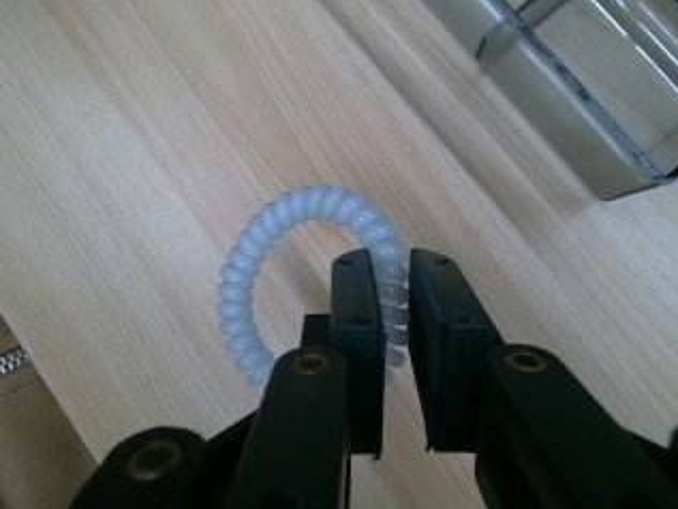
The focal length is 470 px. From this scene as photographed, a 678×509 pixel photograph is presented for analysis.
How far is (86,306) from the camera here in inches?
6.80

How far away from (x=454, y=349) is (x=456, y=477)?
106 mm

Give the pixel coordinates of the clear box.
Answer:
(625, 95)

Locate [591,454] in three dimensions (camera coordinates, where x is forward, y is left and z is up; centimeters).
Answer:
(5.0, -2.8, -2.2)

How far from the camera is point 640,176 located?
0.115 m

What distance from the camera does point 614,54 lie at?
15.5 cm

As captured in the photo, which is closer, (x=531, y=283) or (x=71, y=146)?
(x=531, y=283)

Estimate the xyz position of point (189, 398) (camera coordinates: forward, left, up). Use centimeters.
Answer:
(16.7, 5.3, -5.1)

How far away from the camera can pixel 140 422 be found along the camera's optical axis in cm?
16.8

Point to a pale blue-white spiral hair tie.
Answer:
(266, 264)

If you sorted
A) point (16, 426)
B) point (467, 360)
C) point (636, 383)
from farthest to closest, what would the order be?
point (16, 426)
point (636, 383)
point (467, 360)

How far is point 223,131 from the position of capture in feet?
0.557

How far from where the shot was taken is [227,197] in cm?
16.8

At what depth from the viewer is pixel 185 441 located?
5.8cm

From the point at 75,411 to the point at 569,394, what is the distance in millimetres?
173

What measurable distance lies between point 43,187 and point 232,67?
0.277ft

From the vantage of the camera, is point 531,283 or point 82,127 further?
point 82,127

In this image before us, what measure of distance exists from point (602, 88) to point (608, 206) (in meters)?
0.040

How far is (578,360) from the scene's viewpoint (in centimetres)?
15.2
